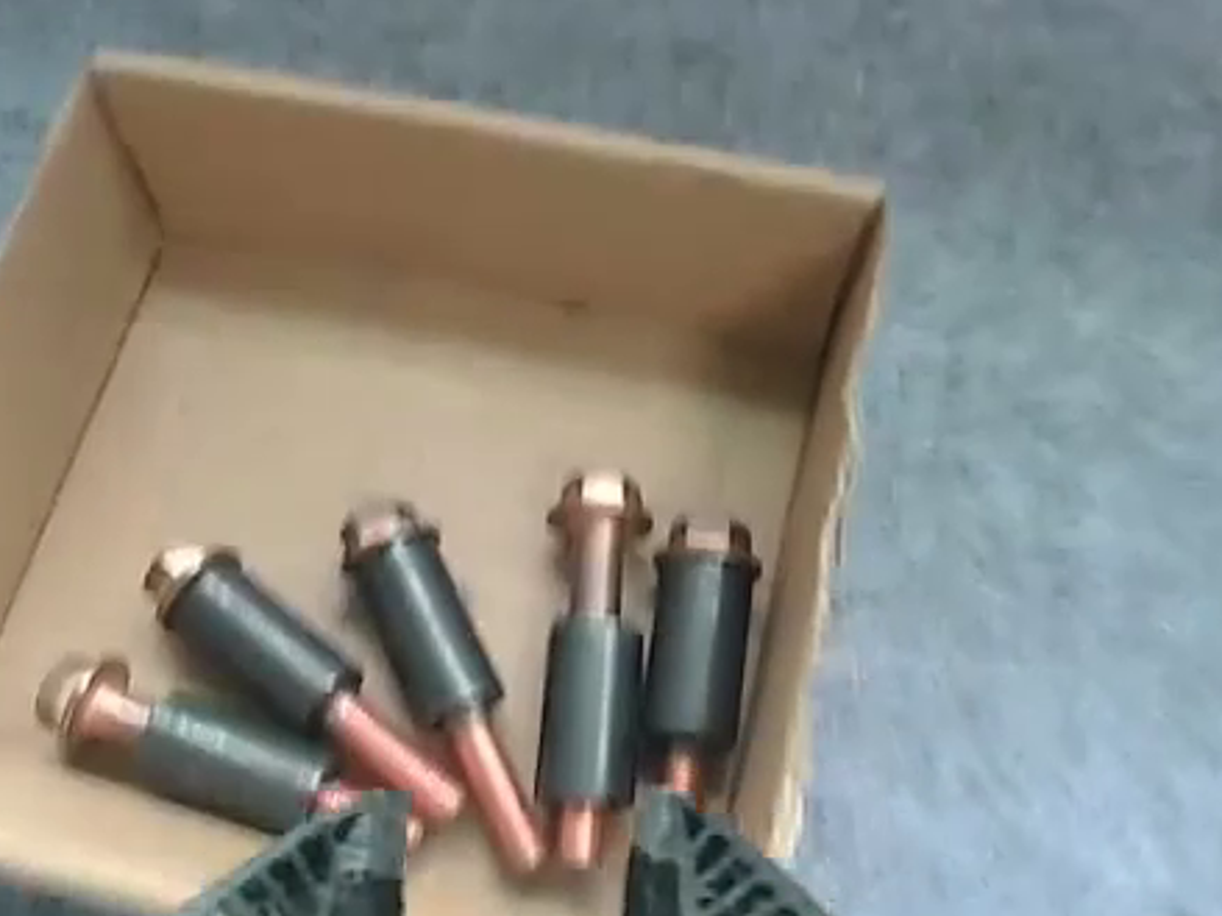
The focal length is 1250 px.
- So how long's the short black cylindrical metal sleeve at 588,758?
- 1.3 inches
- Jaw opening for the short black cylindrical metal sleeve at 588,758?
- 0.7 inches
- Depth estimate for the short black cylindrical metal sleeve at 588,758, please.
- 8.7 inches
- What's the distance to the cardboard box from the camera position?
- 10.9 inches
